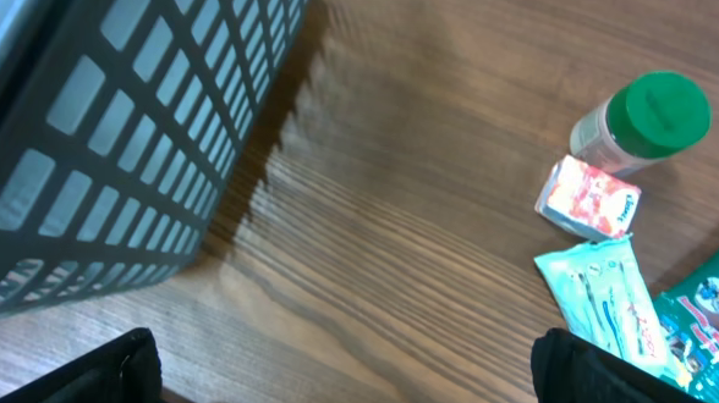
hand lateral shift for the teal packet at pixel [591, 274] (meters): right by 0.200
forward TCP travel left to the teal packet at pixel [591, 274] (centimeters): 20.2
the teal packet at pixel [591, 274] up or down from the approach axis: down
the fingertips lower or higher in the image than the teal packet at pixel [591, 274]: lower
